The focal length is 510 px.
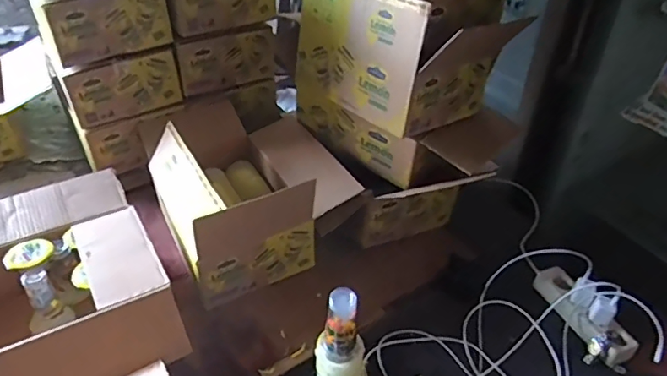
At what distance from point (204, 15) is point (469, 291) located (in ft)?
2.606

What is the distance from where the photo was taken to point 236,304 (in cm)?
97.7

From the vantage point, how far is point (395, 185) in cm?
110.8

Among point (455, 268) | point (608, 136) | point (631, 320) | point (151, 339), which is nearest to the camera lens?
point (151, 339)

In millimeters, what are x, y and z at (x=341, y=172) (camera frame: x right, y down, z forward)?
(16, -31, 1049)

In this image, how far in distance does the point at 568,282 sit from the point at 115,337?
0.843 m

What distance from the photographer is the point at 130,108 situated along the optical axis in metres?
1.139

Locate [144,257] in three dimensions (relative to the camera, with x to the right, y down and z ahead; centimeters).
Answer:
(-33.4, 12.2, 89.4)

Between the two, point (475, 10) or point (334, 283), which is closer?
point (475, 10)

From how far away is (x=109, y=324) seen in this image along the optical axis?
816 millimetres

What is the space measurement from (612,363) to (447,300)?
291 mm

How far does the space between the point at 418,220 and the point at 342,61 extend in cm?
37.5

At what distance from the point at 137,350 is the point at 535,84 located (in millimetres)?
942

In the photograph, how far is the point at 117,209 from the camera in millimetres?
993

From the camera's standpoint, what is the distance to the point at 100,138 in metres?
1.131

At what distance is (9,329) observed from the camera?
2.938ft

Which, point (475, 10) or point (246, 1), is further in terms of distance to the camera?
point (246, 1)

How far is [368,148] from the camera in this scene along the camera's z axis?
3.594ft

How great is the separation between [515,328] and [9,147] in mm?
1196

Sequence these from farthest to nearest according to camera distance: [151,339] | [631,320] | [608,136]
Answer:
[608,136], [631,320], [151,339]

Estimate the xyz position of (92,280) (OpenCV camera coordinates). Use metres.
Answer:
(-0.410, 0.156, 0.855)

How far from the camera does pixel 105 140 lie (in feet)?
3.730

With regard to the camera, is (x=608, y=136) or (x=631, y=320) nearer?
(x=631, y=320)
